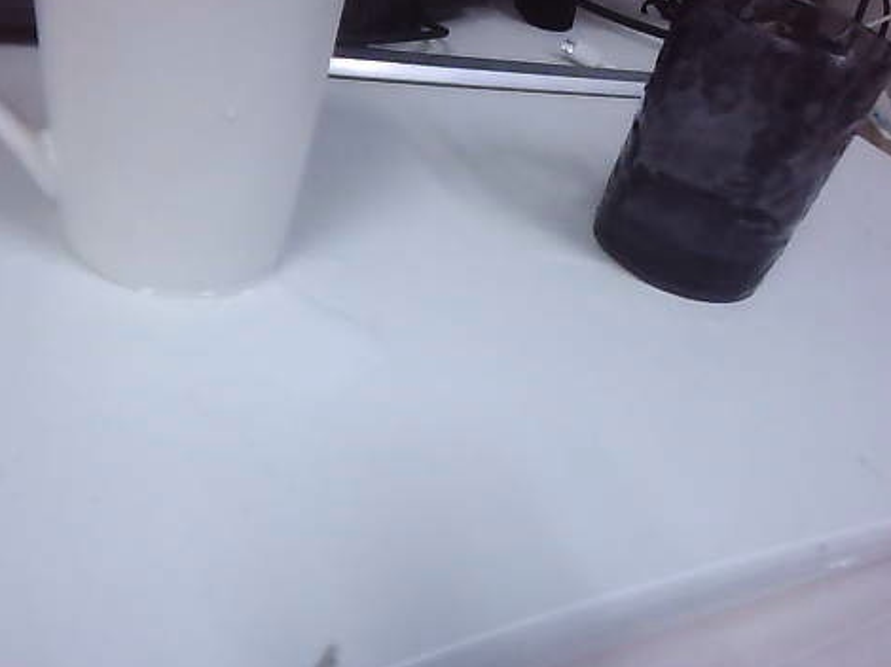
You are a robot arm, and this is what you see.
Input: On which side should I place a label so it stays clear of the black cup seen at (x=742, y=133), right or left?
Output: left
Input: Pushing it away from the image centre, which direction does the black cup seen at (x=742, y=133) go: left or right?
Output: right
